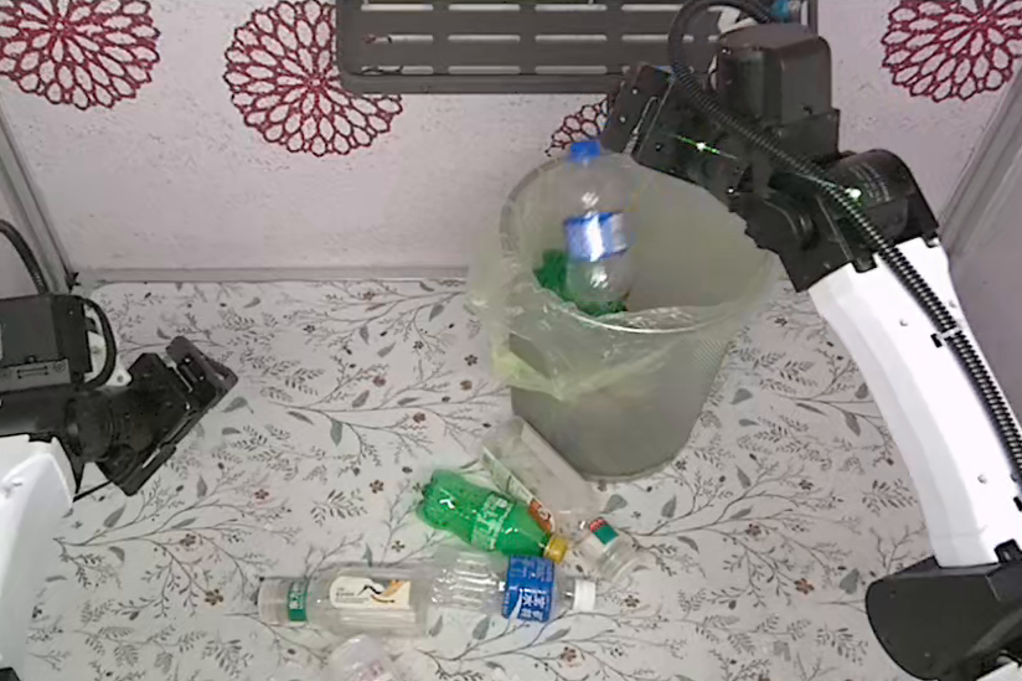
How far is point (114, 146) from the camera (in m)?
1.126
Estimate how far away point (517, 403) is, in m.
1.084
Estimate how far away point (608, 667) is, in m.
0.899
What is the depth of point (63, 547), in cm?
98.1
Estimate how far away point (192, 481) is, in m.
1.035
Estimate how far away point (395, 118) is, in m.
1.102
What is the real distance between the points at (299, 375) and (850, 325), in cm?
73.0
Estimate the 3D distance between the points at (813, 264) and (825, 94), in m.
0.102
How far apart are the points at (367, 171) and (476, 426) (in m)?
0.349
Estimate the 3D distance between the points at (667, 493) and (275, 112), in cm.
63.3
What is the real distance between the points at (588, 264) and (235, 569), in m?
0.481
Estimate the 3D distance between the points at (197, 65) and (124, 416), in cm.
50.2
